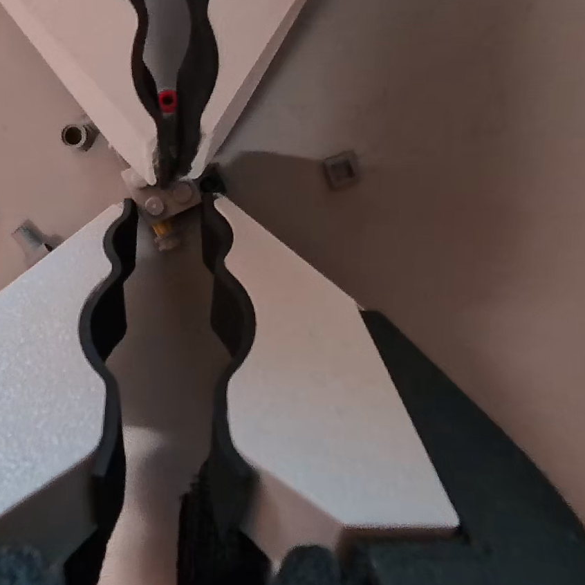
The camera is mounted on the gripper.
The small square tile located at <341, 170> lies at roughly 0.157 metres from the camera.
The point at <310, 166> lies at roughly 0.157 metres from the camera.
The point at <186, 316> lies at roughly 0.157 metres from the camera.
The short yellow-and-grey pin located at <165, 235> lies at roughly 0.146 metres from the camera.
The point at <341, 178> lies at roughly 0.158 metres from the camera.
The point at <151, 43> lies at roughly 0.149 metres from the camera.
